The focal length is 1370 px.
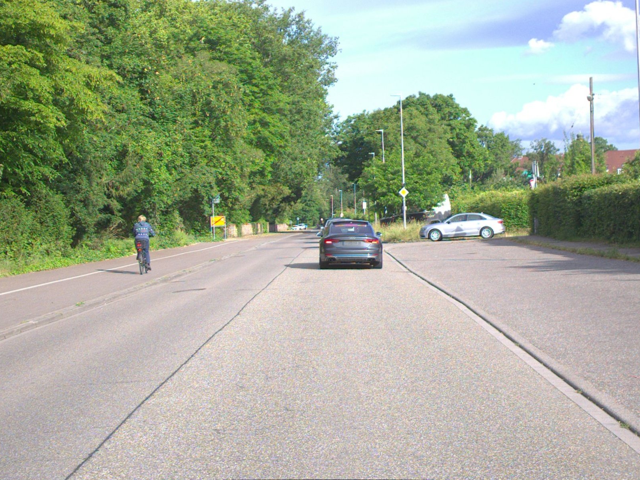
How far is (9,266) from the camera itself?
37148mm

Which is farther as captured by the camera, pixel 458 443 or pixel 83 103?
pixel 83 103

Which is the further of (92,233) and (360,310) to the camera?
(92,233)

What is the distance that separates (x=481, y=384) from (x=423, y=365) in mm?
1478

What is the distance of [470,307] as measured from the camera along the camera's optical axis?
22.4 metres

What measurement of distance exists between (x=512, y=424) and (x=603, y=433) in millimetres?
677

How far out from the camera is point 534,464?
8.34 metres

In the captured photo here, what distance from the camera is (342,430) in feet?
31.3

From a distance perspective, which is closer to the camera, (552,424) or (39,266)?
(552,424)

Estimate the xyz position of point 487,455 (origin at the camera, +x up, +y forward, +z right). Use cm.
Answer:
(-135, 868, 106)

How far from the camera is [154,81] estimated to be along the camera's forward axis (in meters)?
67.1

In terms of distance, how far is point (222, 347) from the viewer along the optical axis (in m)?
15.8

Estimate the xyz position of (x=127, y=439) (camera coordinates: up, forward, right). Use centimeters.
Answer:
(-133, 924, -130)

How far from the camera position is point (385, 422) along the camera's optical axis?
10007mm

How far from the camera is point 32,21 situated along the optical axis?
42007 millimetres

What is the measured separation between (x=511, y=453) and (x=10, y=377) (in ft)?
22.2

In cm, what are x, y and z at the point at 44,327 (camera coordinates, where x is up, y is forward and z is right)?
(-133, 2105, -423)

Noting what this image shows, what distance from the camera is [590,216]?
5004 cm

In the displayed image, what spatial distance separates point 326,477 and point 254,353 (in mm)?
7173

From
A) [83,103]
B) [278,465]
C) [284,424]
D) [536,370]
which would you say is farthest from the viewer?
[83,103]

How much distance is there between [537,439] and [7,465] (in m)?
3.51

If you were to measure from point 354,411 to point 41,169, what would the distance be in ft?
116

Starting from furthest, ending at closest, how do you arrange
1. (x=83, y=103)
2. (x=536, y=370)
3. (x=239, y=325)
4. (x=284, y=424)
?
(x=83, y=103)
(x=239, y=325)
(x=536, y=370)
(x=284, y=424)
